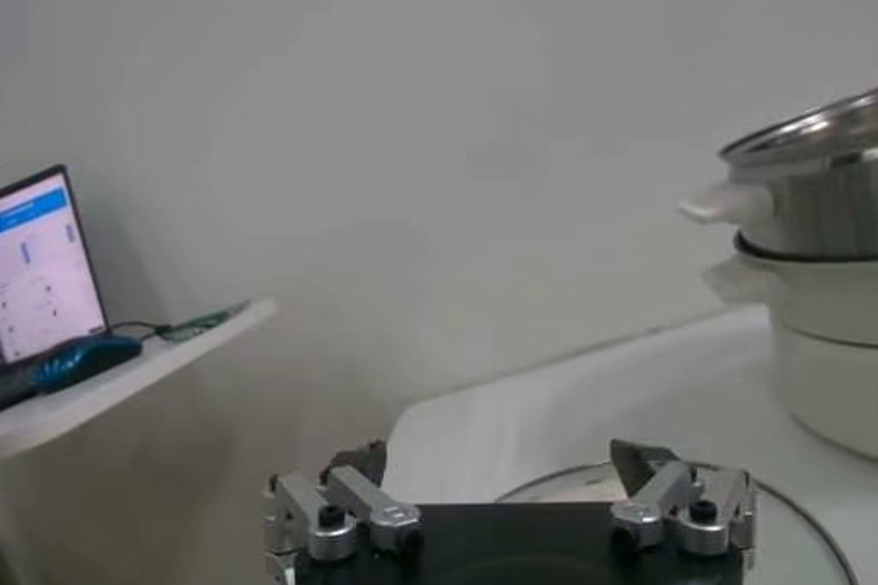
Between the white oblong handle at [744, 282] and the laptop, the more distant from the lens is the laptop.
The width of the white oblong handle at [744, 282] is 32 mm.
